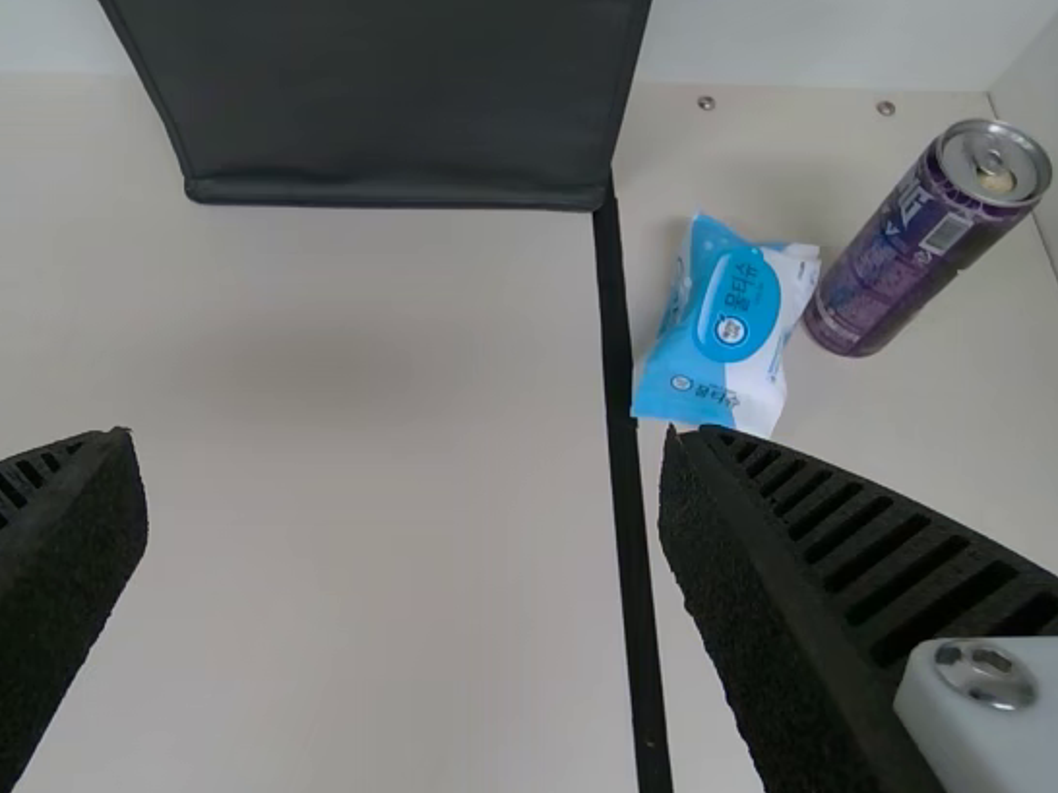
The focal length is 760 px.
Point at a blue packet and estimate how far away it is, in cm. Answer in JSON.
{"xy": [739, 295], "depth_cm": 44.5}
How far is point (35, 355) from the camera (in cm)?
48.5
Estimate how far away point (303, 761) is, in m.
0.387
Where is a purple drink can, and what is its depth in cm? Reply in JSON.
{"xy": [977, 183], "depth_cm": 36.3}
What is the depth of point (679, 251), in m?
0.493
